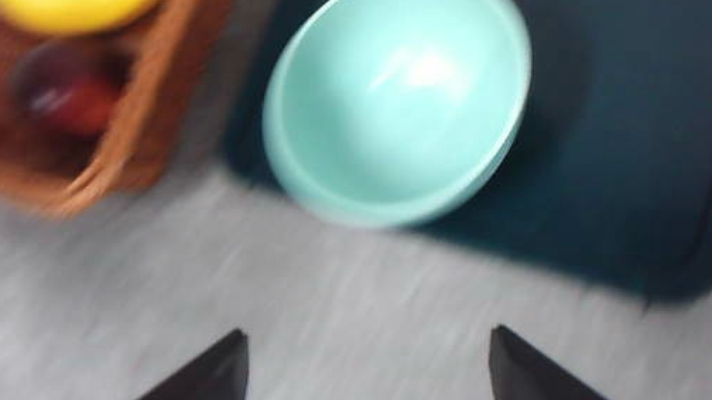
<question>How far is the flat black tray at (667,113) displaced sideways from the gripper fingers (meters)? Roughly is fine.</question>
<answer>Should be 0.14 meters right.</answer>
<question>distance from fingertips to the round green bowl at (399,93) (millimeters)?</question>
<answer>approx 233 millimeters</answer>
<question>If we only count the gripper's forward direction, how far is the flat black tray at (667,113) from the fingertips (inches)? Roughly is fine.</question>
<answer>Approximately 7 inches.</answer>
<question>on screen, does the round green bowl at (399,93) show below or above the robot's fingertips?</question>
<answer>In the camera image, the round green bowl at (399,93) is above the robot's fingertips.</answer>
